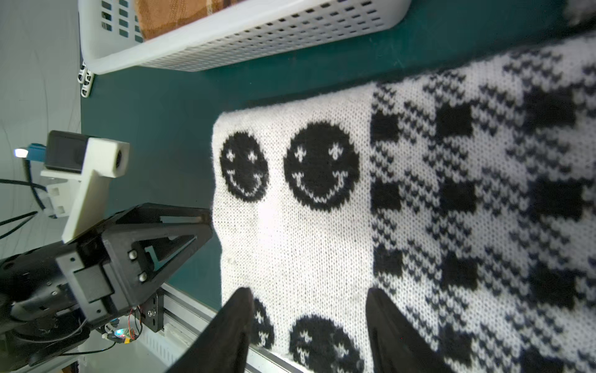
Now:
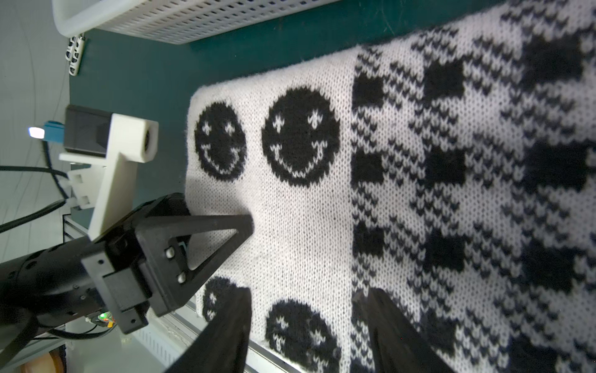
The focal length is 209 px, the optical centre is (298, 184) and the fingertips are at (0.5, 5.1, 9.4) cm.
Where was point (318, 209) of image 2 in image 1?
[339, 231]
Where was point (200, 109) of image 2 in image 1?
[223, 138]
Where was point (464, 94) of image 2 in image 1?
[473, 133]
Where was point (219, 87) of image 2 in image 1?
[240, 117]
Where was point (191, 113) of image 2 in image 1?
[215, 140]
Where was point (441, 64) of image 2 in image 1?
[451, 106]
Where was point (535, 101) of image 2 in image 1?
[535, 142]
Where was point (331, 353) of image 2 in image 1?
[354, 365]
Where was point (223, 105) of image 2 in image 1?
[246, 134]
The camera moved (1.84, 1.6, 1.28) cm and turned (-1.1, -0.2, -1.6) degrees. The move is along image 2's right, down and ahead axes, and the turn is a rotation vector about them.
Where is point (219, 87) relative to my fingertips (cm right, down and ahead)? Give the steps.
Same point in image 1: (240, 117)
Lens distortion: small, but non-square pixels can throw off triangulation
Depth: about 19.4 cm
Right of the camera: about -7.3 cm
Down from the camera: about -8.4 cm
From the fingertips = (right, down, depth) - fingertips = (-7.3, -8.4, 19.4) - (0.5, 5.1, 9.4) = (-7.8, -13.5, 10.0) cm
If I closed now, would that point be between the fingertips? no
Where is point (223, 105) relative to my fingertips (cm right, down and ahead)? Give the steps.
Same point in image 1: (246, 134)
Lens distortion: small
Without the rotation = (246, 134) rotated by (1.1, 0.2, 1.6) degrees = (248, 128)
Parallax in x = 248 - 223 = 25 px
Pixels from centre = 248 - 298 = -50 px
Depth = (focal length * move right - pixels from centre * move ahead) / parallax = (209 * 1.84 - (-50) * 1.28) / 25 = (384.56 - (-64)) / 25 = 448.56 / 25 = 17.9 cm
Right of the camera: about -6.4 cm
Down from the camera: about -6.4 cm
From the fingertips = (right, down, depth) - fingertips = (-6.4, -6.4, 17.9) - (0.5, 5.1, 9.4) = (-6.9, -11.5, 8.5) cm
If I closed now, would that point be between the fingertips? no
